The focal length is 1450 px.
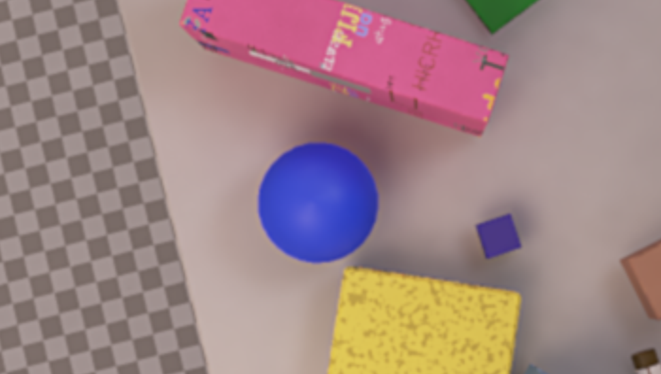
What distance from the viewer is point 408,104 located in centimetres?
77.8

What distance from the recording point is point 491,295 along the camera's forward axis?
78.6cm

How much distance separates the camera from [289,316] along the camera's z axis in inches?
32.66

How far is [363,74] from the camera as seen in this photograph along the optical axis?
744 millimetres

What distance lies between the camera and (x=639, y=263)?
2.567 feet

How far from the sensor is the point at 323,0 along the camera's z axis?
748mm

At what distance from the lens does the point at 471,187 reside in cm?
82.7

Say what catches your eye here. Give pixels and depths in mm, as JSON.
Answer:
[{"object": "sponge", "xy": [423, 337], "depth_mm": 788}]
